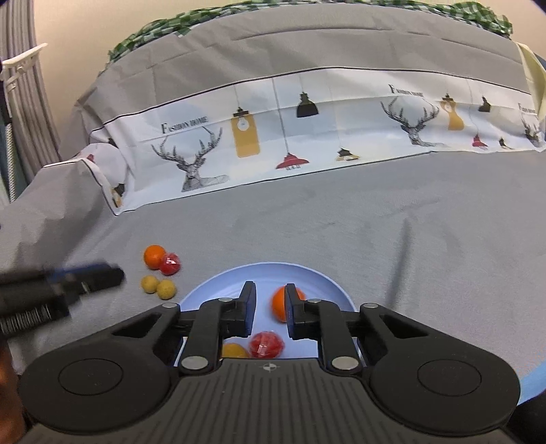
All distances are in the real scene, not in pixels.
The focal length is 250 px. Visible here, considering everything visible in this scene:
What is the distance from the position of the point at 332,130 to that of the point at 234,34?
37.2 centimetres

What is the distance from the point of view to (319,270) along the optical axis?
31.9 centimetres

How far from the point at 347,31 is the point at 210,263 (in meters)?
0.662

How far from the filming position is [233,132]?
0.628 metres

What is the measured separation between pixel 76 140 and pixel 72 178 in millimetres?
353

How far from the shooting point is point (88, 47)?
602 mm

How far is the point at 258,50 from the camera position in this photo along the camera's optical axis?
1.770 feet

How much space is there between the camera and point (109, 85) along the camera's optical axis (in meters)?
0.552

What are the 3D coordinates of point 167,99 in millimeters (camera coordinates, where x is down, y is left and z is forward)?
(-349, 279, 587)

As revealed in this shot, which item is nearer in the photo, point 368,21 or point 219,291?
point 219,291

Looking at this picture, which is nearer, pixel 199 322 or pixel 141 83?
pixel 199 322

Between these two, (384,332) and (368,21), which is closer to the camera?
(384,332)

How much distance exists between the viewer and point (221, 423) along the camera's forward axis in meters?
0.038

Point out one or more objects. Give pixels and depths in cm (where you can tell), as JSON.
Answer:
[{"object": "green checked cloth", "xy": [177, 27], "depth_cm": 53.7}, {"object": "yellow fruit", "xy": [234, 350]}, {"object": "light blue plate", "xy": [307, 273], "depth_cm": 28.5}, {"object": "red fruit", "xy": [266, 344], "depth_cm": 21.5}]

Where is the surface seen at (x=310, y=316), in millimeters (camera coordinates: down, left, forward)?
(35, -16, 97)

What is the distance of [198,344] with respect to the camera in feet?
0.219

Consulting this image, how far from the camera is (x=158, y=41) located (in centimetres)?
53.2

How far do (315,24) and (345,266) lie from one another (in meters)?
0.621
